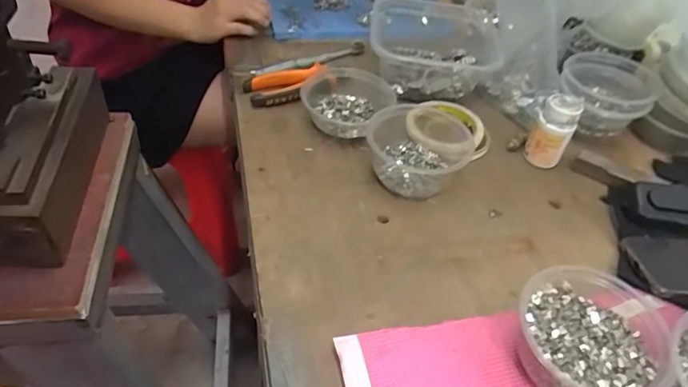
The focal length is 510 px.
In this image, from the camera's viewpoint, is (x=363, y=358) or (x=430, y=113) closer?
(x=363, y=358)

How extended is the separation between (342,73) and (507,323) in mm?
370

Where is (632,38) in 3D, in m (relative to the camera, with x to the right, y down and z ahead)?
(0.418, -0.224, 0.736)

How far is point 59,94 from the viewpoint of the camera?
54.3cm

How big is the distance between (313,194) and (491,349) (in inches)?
9.60

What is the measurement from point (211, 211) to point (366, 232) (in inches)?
33.71

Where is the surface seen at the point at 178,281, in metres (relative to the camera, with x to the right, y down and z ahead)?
(-0.315, 0.168, 0.968)

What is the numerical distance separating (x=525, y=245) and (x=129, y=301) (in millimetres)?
810

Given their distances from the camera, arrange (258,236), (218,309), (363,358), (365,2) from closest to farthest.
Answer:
(363,358), (258,236), (365,2), (218,309)

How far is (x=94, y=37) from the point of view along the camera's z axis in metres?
0.794

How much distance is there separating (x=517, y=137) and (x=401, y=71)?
0.578 ft

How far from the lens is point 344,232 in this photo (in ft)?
1.717

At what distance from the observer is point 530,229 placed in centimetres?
55.6

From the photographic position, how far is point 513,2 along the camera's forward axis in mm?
665

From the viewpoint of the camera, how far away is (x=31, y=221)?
0.450 m

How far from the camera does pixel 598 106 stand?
0.661 m

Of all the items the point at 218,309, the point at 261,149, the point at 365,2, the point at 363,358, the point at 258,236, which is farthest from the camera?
the point at 218,309

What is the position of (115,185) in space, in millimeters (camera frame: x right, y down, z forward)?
(-265, -9, 589)

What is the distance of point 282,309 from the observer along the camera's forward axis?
17.92 inches

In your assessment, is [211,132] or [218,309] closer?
[211,132]

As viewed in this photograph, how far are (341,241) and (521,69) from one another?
0.372 m

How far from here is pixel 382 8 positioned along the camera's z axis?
0.721 meters

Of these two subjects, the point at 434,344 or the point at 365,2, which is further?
the point at 365,2
